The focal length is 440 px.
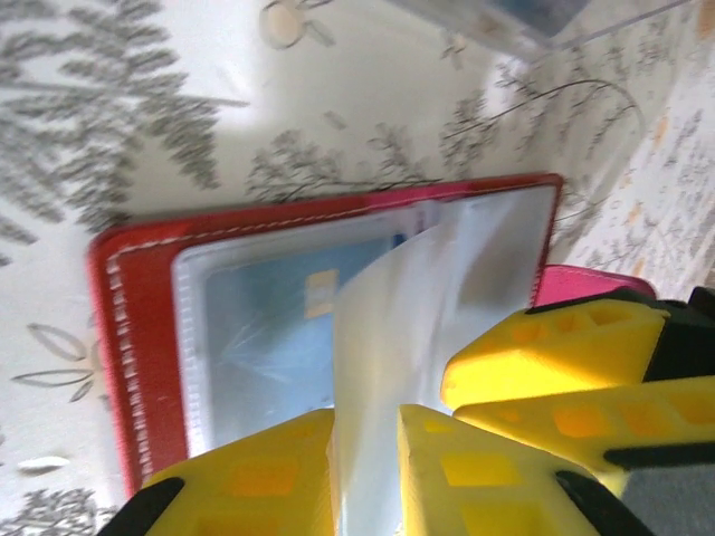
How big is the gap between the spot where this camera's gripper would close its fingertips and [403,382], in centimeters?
4.8

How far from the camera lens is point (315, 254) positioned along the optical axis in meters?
0.100

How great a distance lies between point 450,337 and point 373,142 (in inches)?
3.10

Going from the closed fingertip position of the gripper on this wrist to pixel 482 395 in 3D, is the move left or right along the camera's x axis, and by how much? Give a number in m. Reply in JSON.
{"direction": "right", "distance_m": 0.034}

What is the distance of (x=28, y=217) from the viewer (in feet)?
0.211

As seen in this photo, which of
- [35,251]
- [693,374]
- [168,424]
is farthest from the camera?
[693,374]

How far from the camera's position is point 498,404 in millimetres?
104

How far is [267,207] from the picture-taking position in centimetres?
9.0

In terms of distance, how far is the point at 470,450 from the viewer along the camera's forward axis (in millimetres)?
70

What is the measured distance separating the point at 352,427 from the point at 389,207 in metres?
0.066

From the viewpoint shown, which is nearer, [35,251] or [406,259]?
[35,251]

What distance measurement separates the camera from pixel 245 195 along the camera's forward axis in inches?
3.40

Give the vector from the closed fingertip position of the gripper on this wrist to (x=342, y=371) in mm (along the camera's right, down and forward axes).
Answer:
(-7, -6, 25)

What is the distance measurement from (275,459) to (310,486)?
0.012m

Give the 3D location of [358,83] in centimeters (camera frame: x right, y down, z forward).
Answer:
(-0.1, -4.1, 9.5)

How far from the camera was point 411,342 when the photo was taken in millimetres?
137

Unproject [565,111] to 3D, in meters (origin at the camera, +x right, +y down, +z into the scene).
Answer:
(0.076, -0.058, 0.160)

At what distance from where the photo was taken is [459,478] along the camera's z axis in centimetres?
7.2

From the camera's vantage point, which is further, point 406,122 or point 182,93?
point 406,122

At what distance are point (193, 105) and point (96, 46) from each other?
16 mm

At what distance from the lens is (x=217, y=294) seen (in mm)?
86

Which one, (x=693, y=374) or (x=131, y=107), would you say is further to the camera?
(x=693, y=374)

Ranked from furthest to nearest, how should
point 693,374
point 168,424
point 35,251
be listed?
point 693,374
point 168,424
point 35,251

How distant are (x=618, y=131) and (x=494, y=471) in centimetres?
18.7

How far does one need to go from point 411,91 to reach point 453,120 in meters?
0.019

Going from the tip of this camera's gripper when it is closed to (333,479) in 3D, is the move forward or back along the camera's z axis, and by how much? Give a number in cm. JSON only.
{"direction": "back", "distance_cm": 1.7}

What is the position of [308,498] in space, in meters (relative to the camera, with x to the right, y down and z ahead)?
(-0.007, 0.031, 0.058)
